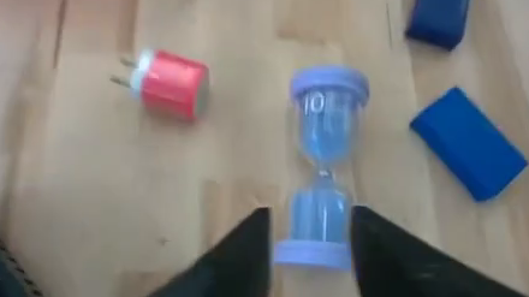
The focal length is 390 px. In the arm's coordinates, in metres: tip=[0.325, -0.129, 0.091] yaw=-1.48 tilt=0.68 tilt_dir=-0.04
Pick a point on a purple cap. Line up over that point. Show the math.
Purple cap: pixel (328, 76)
Where the gripper would land: (285, 244)
Error right in the picture ~ 0.022 m
Error up in the picture ~ 0.083 m
Picture right, in the arm's axes = (cos(yaw), sin(yaw)) = (cos(-1.48), sin(-1.48)) = (0.091, -0.996)
Picture up, in the arm's axes = (-sin(yaw), cos(yaw)) = (0.996, 0.091)
Move = error right * picture right + error up * picture up = 0.022 * (0.091, -0.996) + 0.083 * (0.996, 0.091) = (0.085, -0.014) m
Goal = tip + move = (0.325, -0.129) + (0.085, -0.014) = (0.410, -0.143) m
Length of the move = sqrt(0.085**2 + (-0.014)**2) = 0.086 m
Lined up already (within 0.02 m)? 0.086 >= 0.02, so no
